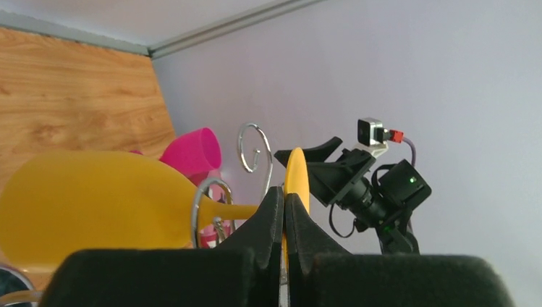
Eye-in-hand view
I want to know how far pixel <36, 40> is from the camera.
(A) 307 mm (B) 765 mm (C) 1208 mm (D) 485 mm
D
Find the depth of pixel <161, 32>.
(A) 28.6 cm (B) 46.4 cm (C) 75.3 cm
C
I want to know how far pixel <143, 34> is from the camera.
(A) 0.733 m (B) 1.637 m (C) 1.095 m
A
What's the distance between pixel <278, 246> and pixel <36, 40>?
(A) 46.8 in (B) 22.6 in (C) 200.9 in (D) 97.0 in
B
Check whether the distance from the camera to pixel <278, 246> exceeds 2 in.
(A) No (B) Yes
B
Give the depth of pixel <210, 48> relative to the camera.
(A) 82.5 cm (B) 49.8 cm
A
